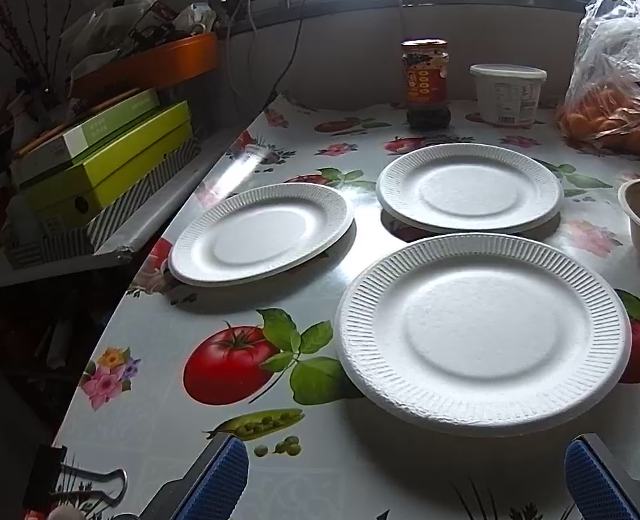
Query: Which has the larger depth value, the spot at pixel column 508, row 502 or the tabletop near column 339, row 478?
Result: the tabletop near column 339, row 478
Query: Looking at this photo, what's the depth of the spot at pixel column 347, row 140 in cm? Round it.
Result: ~59 centimetres
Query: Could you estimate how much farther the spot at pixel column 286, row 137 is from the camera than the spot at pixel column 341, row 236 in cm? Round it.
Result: ~28 centimetres
